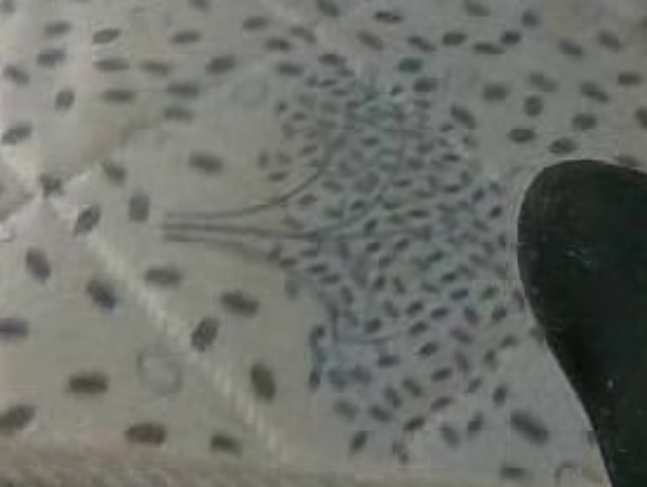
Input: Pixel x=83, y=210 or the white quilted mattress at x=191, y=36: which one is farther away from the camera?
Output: The white quilted mattress at x=191, y=36.
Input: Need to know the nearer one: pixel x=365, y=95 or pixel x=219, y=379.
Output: Pixel x=219, y=379.
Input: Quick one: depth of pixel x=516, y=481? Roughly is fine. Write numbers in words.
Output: Two hundred twenty-seven millimetres.
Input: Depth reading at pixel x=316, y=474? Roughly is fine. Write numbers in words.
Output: Two hundred eighteen millimetres.
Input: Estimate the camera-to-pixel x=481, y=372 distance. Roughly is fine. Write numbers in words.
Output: Two hundred thirty-nine millimetres.
